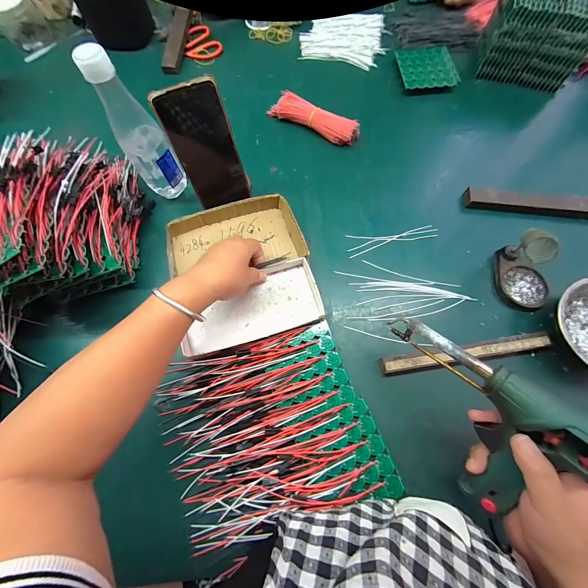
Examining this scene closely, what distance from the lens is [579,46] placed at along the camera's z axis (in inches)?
16.72

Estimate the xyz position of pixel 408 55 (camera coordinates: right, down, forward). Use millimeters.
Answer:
(224, -465, 519)

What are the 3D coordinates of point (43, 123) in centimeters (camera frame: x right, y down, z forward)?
(-45.7, -31.2, 48.6)

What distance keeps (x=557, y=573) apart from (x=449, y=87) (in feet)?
2.188

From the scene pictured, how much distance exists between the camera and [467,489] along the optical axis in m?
0.270

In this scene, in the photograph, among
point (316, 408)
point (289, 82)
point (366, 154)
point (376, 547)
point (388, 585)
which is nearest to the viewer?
point (388, 585)

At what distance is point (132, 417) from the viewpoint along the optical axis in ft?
0.758

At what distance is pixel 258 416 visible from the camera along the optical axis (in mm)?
318

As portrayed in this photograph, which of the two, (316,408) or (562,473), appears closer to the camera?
(562,473)

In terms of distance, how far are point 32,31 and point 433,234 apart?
90.2 cm

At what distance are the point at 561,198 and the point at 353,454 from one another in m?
0.466

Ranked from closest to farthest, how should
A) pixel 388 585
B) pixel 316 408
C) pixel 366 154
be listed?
1. pixel 388 585
2. pixel 316 408
3. pixel 366 154

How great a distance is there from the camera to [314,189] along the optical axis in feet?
1.452

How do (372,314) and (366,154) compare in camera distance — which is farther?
(366,154)

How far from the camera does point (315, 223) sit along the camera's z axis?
16.56 inches

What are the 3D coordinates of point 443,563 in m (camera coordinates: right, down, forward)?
(0.102, 0.184, 0.182)

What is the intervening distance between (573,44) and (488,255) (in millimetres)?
378

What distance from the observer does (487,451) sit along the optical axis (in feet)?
0.838

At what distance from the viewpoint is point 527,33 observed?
437 mm

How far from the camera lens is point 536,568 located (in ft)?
0.732

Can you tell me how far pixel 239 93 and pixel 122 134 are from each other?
27.5cm

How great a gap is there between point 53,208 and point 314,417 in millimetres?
390

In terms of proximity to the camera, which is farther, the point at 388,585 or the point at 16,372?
the point at 16,372
